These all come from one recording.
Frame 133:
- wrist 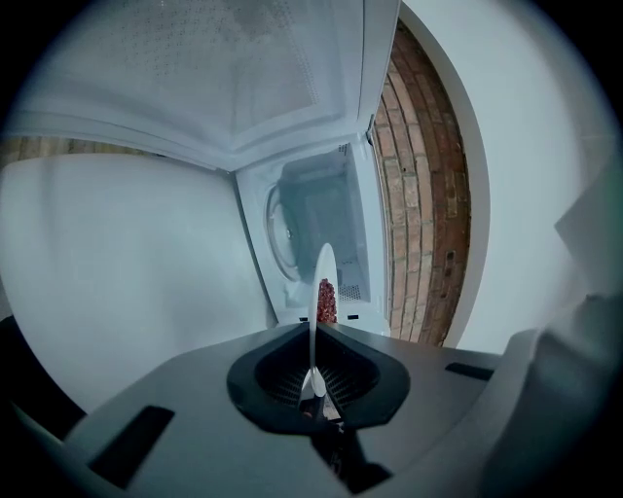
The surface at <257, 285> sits 293 mm from the camera.
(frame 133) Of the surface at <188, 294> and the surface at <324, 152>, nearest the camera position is the surface at <188, 294>.
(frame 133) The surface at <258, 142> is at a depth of 165 mm.
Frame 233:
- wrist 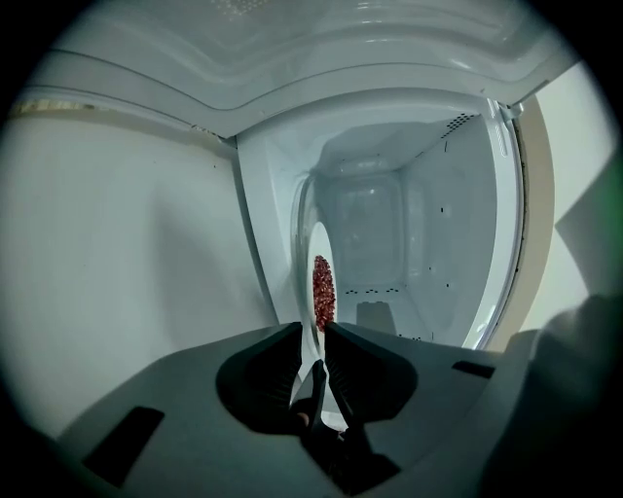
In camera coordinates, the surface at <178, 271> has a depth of 75 mm.
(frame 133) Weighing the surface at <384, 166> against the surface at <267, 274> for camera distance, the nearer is the surface at <267, 274>.
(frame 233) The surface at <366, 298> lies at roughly 328 mm from the camera.
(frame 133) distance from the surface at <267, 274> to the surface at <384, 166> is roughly 493 mm
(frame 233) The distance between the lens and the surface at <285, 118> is 84 mm.
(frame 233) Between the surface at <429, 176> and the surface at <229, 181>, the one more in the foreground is the surface at <229, 181>.
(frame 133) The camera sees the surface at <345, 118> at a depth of 138 mm.
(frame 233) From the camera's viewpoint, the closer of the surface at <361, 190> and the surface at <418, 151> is the surface at <418, 151>.
